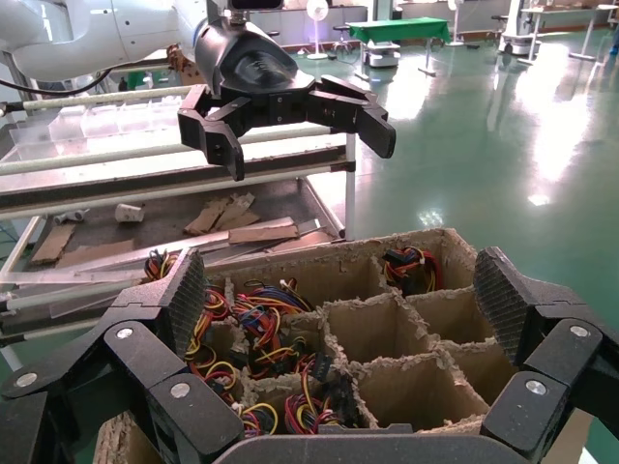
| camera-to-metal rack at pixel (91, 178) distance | 3 feet |
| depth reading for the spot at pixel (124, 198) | 4 feet |
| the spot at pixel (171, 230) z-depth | 5 feet |
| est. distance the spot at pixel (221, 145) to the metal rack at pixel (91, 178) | 3 feet |
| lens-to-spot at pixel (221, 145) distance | 1 foot |
